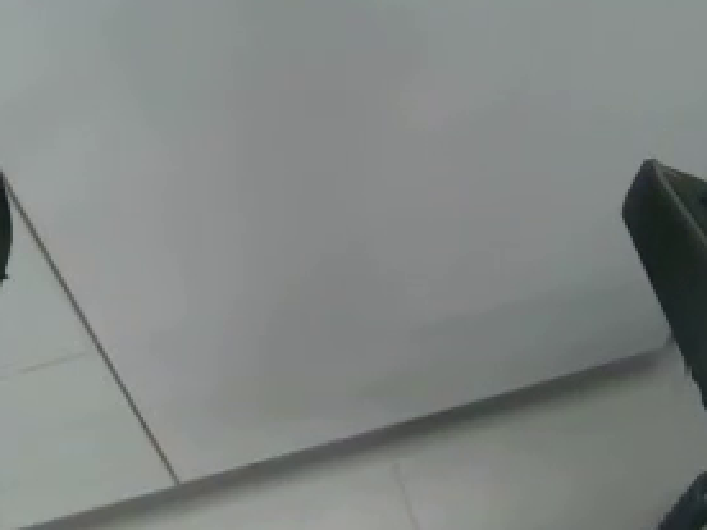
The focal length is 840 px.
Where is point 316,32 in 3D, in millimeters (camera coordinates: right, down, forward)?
(-13, -81, 288)

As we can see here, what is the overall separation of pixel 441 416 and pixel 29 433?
0.382m

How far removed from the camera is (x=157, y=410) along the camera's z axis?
19.47 inches

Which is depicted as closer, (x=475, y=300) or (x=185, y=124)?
(x=185, y=124)

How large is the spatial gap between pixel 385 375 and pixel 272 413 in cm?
7.7

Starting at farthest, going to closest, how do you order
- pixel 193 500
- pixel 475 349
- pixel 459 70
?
pixel 193 500 > pixel 475 349 > pixel 459 70

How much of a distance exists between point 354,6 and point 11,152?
0.132m

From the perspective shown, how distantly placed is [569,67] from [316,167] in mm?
111

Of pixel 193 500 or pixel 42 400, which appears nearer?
pixel 42 400

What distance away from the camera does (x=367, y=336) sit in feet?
1.633

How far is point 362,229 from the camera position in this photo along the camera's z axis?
401mm

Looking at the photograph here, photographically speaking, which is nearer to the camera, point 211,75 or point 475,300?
point 211,75

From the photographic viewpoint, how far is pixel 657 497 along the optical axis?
71.0 centimetres

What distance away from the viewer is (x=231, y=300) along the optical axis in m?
0.418

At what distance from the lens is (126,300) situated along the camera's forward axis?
0.389 meters

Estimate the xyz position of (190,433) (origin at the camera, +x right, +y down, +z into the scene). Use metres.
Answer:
(-0.105, 0.109, 0.538)

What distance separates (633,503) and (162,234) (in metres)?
0.509

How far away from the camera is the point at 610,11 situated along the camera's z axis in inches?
12.96

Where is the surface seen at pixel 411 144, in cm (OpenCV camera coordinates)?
(2.4, -5.1, 35.8)

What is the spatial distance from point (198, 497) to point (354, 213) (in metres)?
0.414

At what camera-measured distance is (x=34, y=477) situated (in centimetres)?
52.5

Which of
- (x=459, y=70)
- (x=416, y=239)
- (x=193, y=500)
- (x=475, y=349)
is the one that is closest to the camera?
(x=459, y=70)

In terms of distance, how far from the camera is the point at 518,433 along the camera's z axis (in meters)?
0.739
